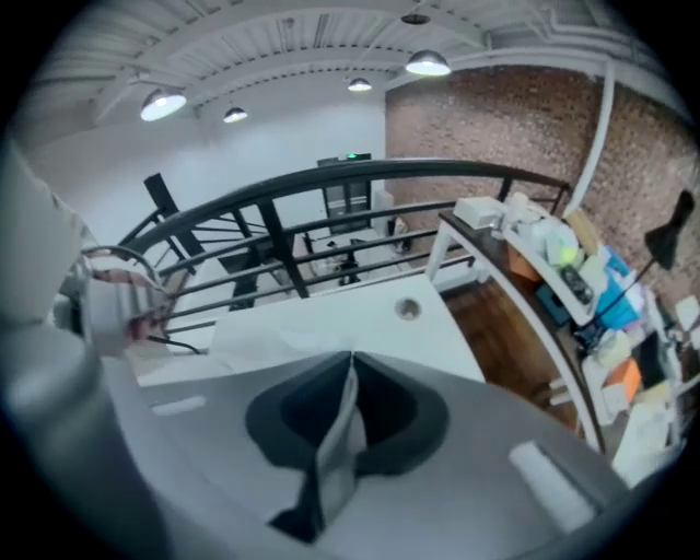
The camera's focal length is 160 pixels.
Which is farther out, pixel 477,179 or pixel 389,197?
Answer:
pixel 389,197
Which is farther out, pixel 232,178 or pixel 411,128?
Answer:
pixel 232,178
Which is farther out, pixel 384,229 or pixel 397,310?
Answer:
pixel 384,229
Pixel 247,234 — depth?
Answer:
about 3.26m
